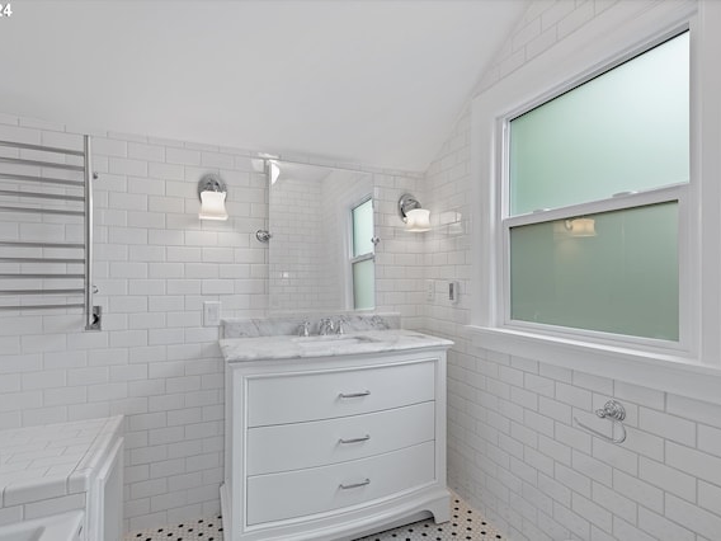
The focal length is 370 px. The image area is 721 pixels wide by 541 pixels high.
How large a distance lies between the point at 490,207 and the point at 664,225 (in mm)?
837

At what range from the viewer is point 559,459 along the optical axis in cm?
167

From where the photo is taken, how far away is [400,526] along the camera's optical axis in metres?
2.02

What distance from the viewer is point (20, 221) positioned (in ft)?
5.83

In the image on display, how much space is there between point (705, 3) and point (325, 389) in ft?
6.57

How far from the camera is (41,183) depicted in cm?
183

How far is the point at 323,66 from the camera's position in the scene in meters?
1.92

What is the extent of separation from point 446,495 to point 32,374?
7.20 feet

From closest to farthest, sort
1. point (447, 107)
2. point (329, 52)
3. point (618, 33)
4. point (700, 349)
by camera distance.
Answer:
point (700, 349) < point (618, 33) < point (329, 52) < point (447, 107)

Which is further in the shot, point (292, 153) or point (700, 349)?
point (292, 153)

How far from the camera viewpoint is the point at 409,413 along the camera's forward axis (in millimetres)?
2002

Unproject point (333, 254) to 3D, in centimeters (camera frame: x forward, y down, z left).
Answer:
(244, -10, 18)

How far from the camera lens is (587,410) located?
5.10 ft

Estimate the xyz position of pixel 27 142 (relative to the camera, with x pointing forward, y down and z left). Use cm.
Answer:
(182, -62, 162)

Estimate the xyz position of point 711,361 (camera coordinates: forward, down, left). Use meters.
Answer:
(1.15, 0.28, -1.09)

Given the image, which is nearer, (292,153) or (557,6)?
(557,6)

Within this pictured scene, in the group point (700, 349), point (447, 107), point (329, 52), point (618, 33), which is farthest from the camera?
point (447, 107)

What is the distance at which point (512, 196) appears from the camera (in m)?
2.05

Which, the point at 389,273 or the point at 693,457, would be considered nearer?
the point at 693,457

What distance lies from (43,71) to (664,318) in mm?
2751

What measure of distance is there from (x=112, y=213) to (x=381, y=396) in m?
1.70

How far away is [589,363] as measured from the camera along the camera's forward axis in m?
1.52

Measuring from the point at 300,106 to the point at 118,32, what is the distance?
86 centimetres
